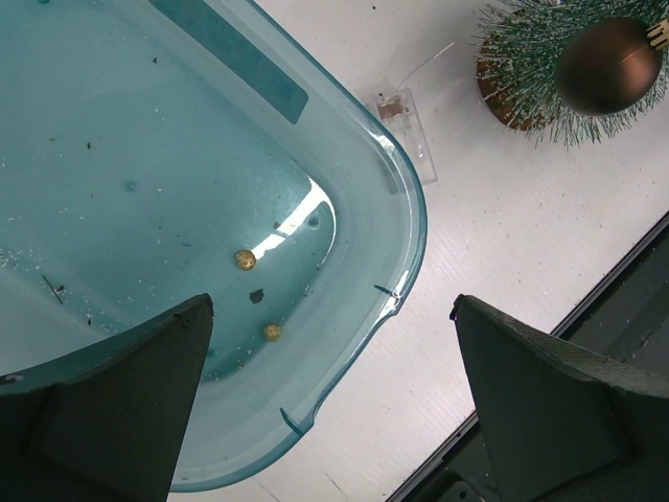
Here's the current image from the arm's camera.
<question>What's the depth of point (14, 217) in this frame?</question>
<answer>It's 0.274 m away.</answer>
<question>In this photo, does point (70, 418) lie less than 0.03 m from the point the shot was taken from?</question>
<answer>Nope.</answer>
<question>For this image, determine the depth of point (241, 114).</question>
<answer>Maybe 0.304 m.</answer>
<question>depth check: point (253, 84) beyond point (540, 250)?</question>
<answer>Nope.</answer>
